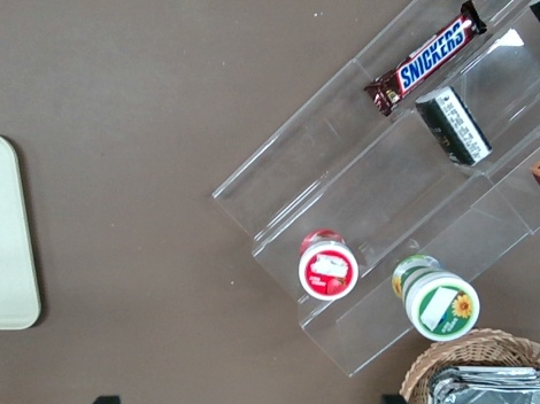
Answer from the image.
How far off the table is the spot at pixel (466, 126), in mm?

~142 mm

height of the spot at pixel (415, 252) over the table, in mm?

~147 mm

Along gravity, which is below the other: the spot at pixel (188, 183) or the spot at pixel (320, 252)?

The spot at pixel (188, 183)

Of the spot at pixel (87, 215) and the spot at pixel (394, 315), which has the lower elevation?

The spot at pixel (87, 215)

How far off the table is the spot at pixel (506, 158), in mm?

~145 mm

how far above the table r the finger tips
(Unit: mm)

~427 mm

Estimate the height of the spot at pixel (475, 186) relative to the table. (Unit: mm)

~147 mm

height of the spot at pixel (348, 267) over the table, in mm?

~169 mm

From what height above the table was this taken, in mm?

~565 mm

